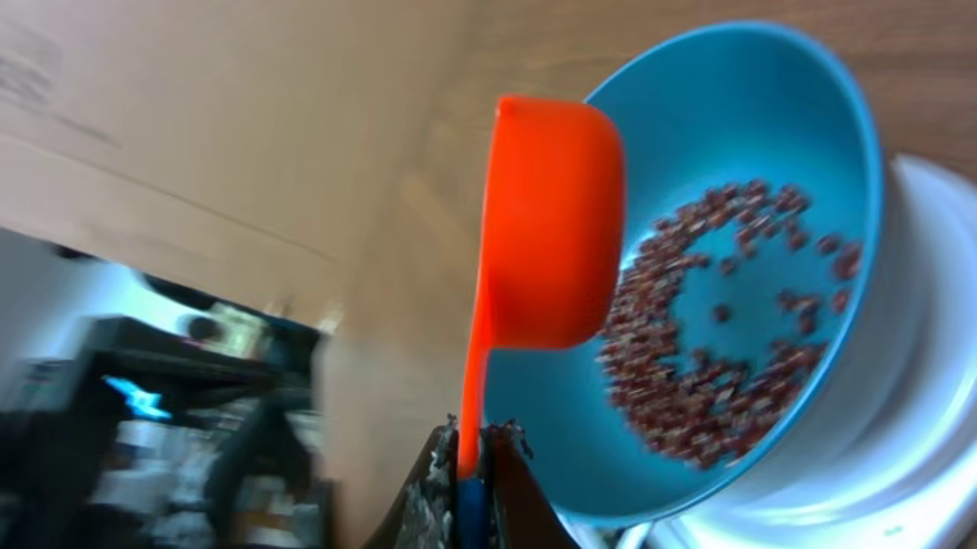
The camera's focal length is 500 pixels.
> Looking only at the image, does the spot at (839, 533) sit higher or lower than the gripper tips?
lower
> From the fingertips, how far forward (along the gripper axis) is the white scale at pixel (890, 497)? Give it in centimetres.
3.2
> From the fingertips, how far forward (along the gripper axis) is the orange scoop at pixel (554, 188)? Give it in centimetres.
2.1
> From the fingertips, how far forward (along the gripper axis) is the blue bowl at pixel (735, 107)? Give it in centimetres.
12.2
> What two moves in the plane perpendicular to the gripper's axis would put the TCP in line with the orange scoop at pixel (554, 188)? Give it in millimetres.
13 to the right, 46 up
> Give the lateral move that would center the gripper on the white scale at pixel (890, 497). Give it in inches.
4.6 to the right
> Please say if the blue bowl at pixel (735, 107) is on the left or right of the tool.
right
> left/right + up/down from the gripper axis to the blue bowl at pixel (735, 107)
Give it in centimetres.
9.3 to the right, 5.1 up
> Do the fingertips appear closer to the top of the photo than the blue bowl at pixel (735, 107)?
no
